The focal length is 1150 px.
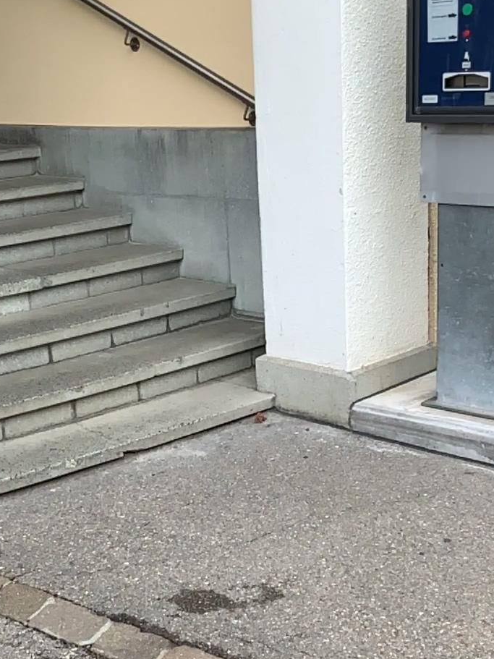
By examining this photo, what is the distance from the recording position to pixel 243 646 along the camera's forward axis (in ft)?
9.27

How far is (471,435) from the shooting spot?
398cm

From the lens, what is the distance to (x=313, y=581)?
313cm

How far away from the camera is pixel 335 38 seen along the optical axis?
3.99 meters

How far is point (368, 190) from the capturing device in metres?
4.30

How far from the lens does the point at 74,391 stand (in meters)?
4.34

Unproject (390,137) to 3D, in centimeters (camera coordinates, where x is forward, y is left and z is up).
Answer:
(437, -53, 72)

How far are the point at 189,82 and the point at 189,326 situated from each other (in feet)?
3.52

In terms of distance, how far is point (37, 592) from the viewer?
3143mm

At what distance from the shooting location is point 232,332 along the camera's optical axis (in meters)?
4.89

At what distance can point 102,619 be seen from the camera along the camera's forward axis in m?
2.99

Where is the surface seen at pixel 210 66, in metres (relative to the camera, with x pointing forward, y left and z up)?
(4.97, 0.15, 1.11)

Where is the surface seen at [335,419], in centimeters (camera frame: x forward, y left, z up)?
(426, -33, -33)
